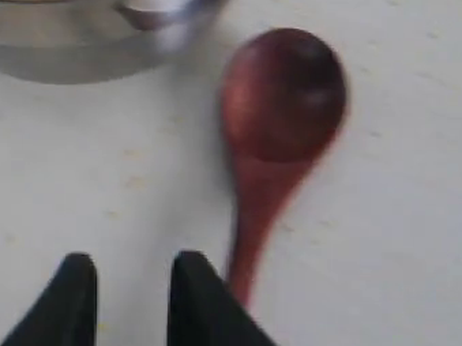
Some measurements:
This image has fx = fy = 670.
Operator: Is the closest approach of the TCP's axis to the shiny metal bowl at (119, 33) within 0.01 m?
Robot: no
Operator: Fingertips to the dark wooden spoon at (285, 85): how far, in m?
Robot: 0.118 m
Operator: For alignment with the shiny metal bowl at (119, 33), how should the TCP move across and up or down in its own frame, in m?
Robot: left by 0.004 m; up by 0.028 m
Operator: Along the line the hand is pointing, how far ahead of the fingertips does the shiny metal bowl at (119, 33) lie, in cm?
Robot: 8.8 cm
